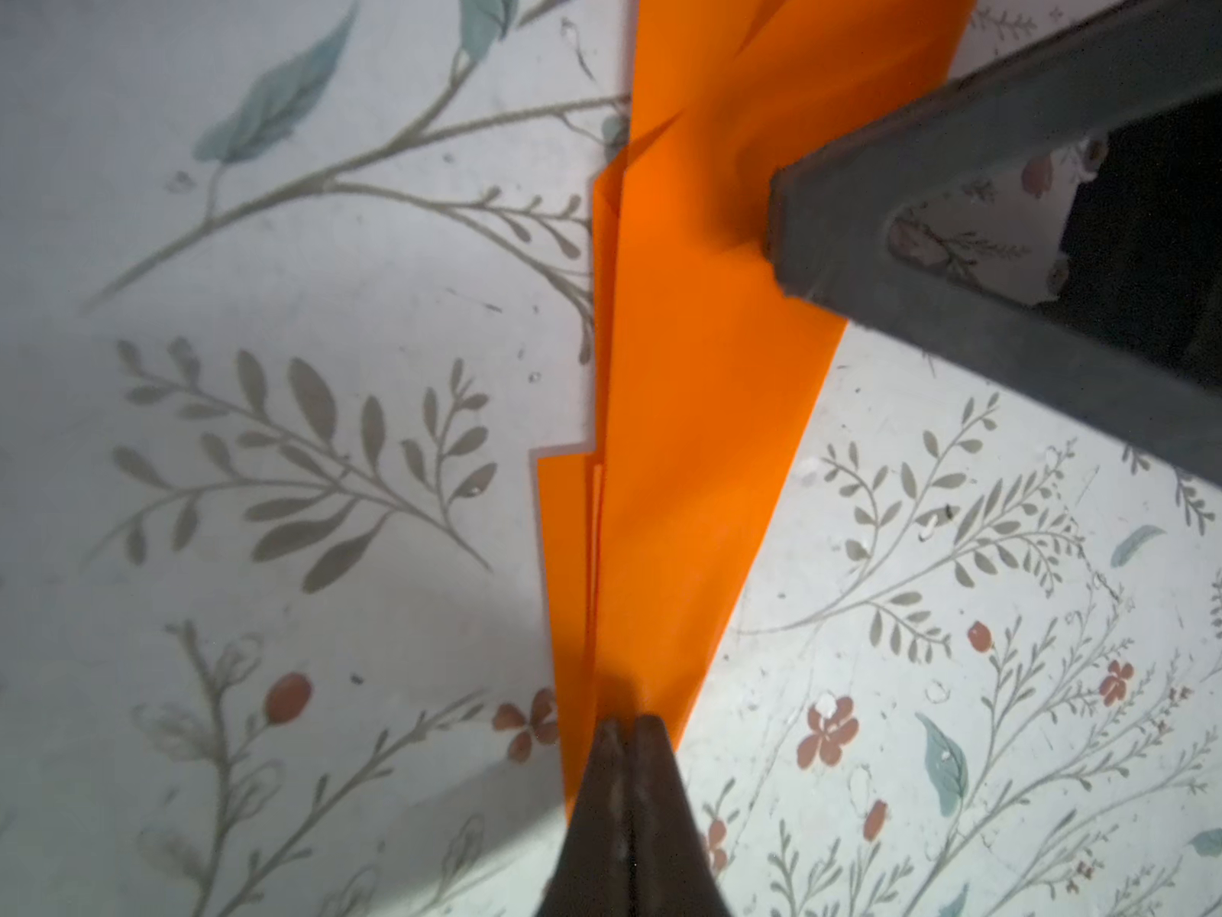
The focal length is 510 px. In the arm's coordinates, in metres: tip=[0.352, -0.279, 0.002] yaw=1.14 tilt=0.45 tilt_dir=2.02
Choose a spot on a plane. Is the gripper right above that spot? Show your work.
Plane: at (690, 413)
Going straight down, the gripper lands at: (621, 732)
Offset right in the image ≈ 0.012 m
Offset up in the image ≈ 0.057 m
Image right, in the arm's axes = (cos(yaw), sin(yaw)) = (cos(1.14), sin(1.14)) = (0.418, 0.909)
Image up, in the arm's axes = (-sin(yaw), cos(yaw)) = (-0.909, 0.418)
Move = offset right * image right + offset up * image up = 0.012 * (0.418, 0.909) + 0.057 * (-0.909, 0.418) = (-0.047, 0.035) m
Goal = tip + move = (0.352, -0.279) + (-0.047, 0.035) = (0.305, -0.244) m
Length of the move = sqrt((-0.047)^2 + 0.035^2) = 0.059 m
Lined up (within 0.02 m)? 0.059 >= 0.02, so no
